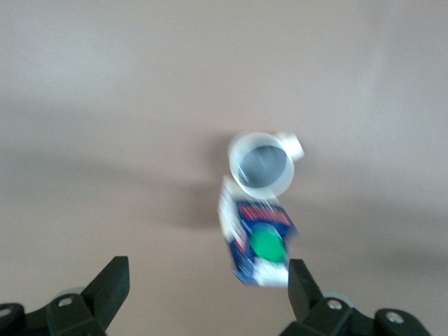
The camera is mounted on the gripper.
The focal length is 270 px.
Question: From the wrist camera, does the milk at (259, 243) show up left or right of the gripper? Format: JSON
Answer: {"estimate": "right"}

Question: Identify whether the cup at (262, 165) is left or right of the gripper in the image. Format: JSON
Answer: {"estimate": "right"}

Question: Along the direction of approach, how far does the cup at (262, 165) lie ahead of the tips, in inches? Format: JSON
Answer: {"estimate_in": 11.9}

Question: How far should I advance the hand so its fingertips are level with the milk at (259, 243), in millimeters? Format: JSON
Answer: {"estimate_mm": 128}

